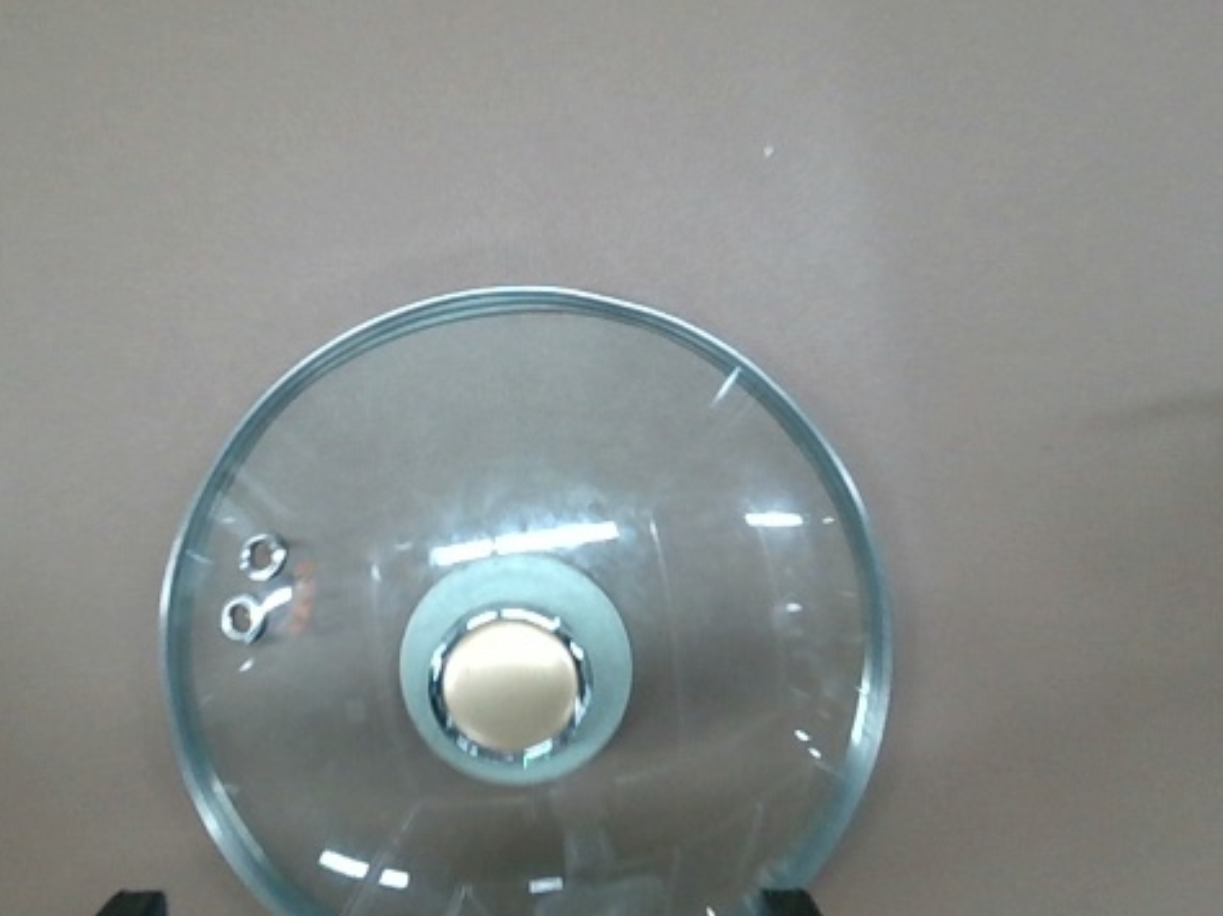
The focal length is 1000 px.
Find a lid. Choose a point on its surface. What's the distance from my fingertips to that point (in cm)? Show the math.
Where the fingertips would meet: at (466, 913), depth ≈ 16.4 cm
Lid: at (530, 607), depth ≈ 29.3 cm
Ahead = object depth − fingertip depth = 29.3 − 16.4 = 12.9 cm
Right of the fingertips ≈ 1.1 cm
Down from the fingertips ≈ -4.1 cm
Distance = √(ahead² + right² + down²) = √(12.9² + 1.1² + (-4.1)²) = 13.6 cm
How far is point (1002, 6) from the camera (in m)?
0.325
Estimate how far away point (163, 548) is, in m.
0.333
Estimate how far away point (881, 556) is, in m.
0.329
